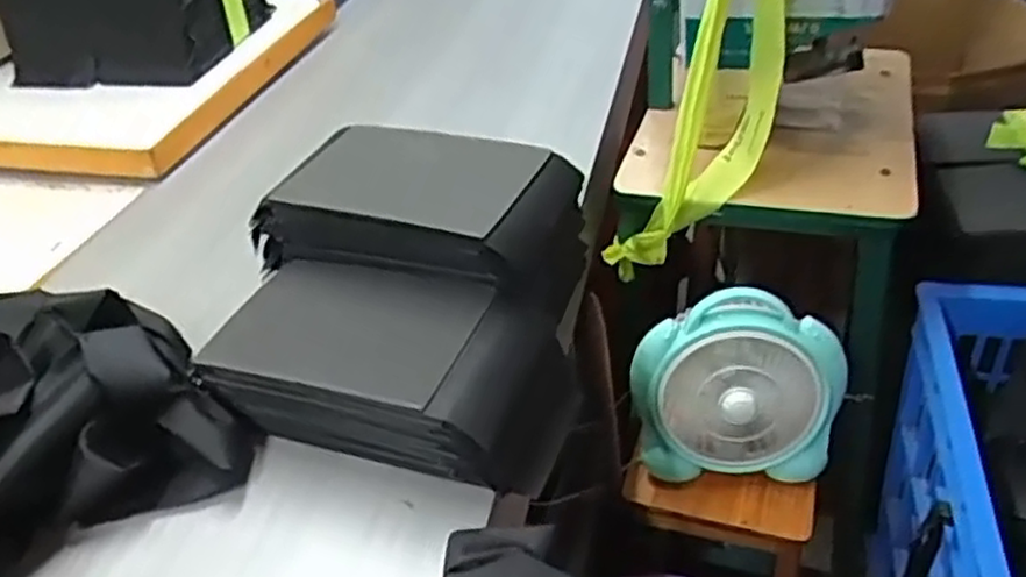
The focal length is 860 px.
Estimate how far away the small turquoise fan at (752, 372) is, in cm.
102.4
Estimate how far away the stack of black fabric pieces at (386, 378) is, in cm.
74.1
